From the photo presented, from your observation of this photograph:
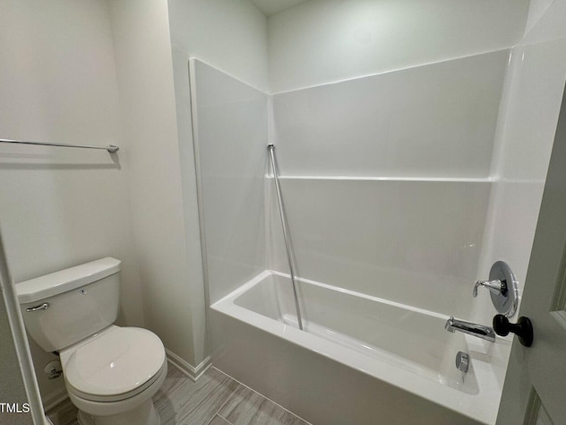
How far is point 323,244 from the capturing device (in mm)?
1807

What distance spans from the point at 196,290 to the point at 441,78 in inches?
74.6

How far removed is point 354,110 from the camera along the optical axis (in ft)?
5.21

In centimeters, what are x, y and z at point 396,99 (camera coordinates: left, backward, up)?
(-70, -145, 70)

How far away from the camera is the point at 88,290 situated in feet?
4.06

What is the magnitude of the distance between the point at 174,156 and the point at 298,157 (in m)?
0.92

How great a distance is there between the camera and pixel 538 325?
0.52 metres

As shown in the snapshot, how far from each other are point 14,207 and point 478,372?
7.42 ft

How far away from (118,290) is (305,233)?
4.21 feet

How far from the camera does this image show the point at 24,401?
35 cm

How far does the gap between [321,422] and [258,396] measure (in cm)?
39

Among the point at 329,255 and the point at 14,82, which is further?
the point at 329,255

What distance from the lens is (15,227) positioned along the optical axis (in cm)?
113

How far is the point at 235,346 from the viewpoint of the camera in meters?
1.43

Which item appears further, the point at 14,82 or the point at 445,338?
the point at 445,338

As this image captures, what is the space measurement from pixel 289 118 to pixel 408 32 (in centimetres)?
89

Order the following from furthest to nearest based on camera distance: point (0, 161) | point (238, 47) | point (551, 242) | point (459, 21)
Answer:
point (238, 47) > point (459, 21) > point (0, 161) > point (551, 242)

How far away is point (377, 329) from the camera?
1637mm

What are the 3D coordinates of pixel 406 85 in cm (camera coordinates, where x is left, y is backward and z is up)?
(-74, -142, 77)

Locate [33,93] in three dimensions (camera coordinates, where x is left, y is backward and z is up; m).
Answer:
(1.21, -1.14, 0.58)

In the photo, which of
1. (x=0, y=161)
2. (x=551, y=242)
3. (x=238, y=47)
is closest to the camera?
(x=551, y=242)

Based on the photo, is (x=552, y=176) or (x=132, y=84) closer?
(x=552, y=176)

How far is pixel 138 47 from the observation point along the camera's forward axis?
1.30m
